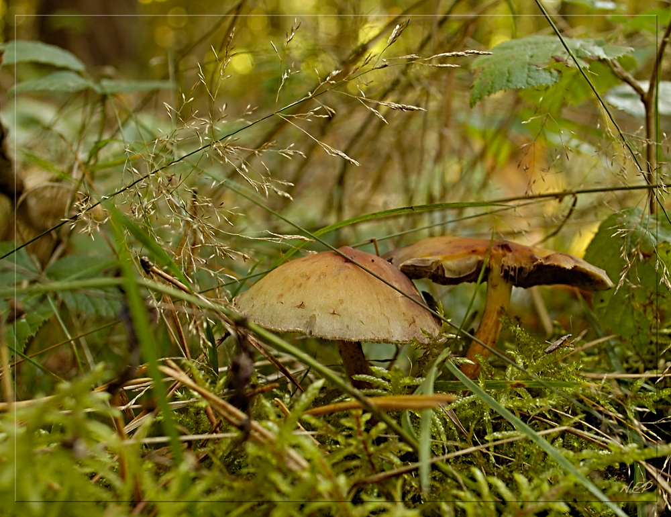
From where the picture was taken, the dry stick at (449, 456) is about 13.7cm away.
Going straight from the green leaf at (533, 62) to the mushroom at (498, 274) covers 6.6cm.
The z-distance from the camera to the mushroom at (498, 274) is 19.2cm.
